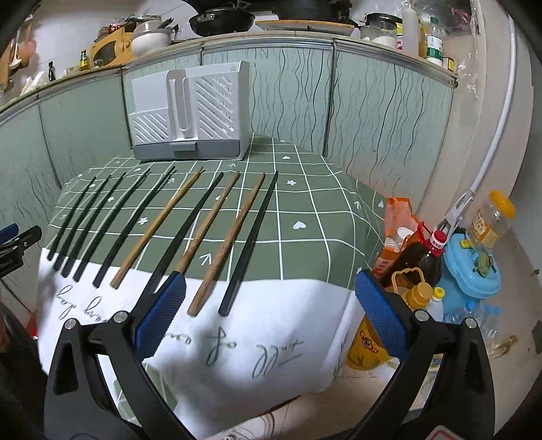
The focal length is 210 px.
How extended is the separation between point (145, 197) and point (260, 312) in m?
0.236

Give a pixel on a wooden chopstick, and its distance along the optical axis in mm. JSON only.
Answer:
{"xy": [224, 247], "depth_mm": 205}

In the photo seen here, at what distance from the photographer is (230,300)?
0.525ft

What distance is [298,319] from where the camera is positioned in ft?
0.514

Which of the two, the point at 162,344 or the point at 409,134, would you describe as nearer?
the point at 162,344

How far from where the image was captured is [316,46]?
467 millimetres

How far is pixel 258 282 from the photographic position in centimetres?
17.6

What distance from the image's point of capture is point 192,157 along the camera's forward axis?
0.365 metres

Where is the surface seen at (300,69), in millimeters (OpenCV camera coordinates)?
(101, -460, 528)

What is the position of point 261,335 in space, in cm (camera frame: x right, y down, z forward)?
(-0.5, 8.9, 13.8)

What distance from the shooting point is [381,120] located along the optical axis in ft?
1.792

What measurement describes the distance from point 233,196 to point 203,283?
0.140 m

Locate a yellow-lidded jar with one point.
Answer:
(491, 220)

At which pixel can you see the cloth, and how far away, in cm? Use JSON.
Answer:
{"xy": [305, 237], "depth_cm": 22.1}

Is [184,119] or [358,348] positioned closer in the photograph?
[184,119]

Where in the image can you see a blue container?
[471,271]

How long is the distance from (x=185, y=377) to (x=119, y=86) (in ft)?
3.587

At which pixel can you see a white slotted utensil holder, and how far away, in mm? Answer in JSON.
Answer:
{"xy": [190, 115], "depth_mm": 320}

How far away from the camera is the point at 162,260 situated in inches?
7.35

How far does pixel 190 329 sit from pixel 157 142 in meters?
0.358

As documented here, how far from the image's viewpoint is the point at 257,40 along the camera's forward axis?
1.602ft

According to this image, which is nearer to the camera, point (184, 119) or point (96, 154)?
point (184, 119)
